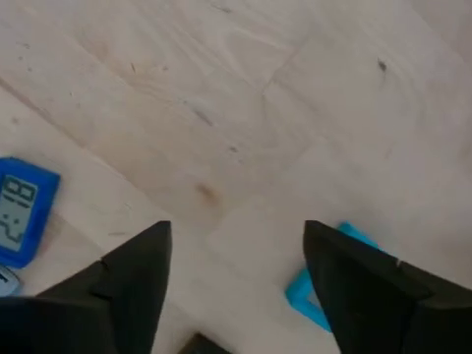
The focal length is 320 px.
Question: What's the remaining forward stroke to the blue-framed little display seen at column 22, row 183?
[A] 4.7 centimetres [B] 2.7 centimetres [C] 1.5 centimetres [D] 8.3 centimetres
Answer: [D]

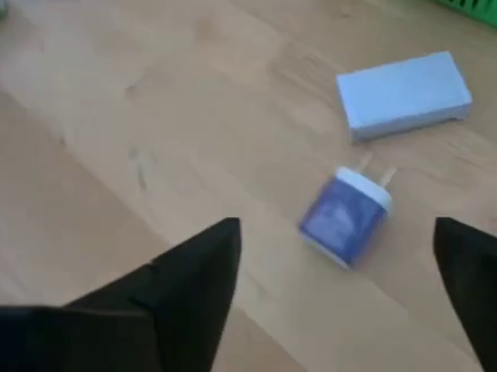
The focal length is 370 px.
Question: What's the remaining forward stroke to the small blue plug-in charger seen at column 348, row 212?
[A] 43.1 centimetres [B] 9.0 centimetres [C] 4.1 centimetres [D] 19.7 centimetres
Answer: [C]

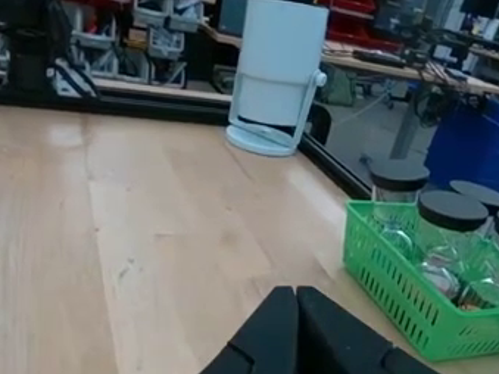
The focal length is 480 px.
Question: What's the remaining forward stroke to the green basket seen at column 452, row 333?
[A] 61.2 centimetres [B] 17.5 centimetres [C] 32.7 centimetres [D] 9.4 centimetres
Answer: [B]

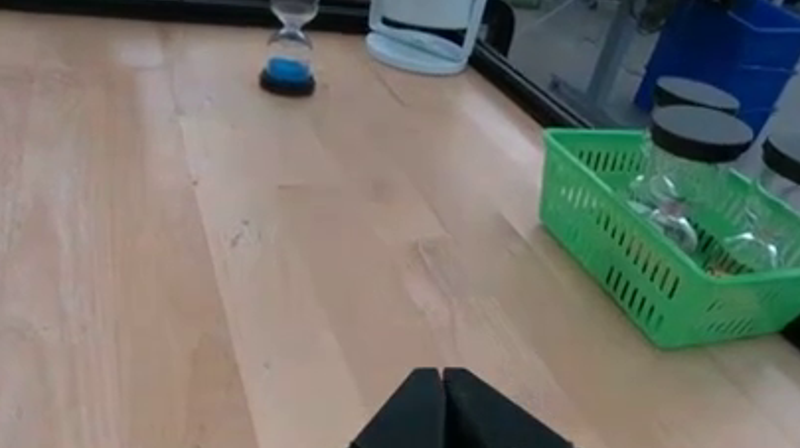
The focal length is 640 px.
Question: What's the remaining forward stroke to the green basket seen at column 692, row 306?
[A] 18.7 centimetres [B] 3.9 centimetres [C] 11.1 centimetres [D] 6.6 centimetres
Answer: [A]

